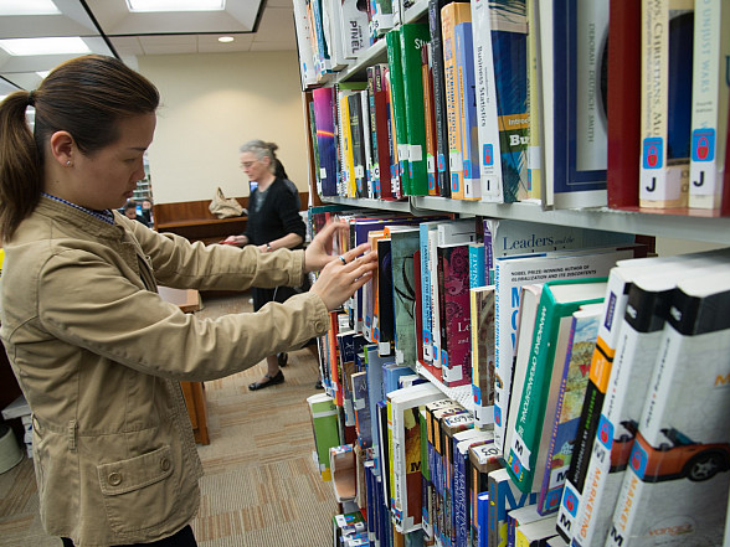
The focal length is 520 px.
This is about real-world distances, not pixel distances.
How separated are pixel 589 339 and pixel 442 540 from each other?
659mm

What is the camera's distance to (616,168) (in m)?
0.54

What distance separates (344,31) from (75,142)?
2.26 feet

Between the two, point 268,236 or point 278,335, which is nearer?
point 278,335

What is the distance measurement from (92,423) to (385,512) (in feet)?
2.71

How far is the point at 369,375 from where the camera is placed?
139cm

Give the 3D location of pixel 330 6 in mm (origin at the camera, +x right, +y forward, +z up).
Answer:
(-87, 1314, 677)

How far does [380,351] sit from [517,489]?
47cm

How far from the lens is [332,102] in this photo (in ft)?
4.93

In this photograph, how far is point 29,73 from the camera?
20.5 ft

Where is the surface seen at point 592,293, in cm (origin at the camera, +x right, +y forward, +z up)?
(27, 62, -2)

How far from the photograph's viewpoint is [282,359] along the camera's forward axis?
417 cm

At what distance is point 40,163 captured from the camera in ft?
3.27

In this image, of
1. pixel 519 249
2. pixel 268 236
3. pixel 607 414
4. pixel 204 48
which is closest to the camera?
pixel 607 414

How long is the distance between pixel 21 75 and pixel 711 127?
7758 mm

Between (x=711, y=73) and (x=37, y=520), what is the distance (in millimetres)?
2948

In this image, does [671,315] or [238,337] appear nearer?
[671,315]

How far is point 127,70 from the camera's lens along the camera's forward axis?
1021mm

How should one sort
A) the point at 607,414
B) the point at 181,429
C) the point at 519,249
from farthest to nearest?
the point at 181,429 → the point at 519,249 → the point at 607,414

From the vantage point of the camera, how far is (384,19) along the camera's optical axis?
103cm

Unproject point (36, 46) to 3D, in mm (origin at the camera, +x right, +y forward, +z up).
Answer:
(-3557, 5520, 2459)

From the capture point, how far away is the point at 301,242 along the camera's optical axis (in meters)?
3.39
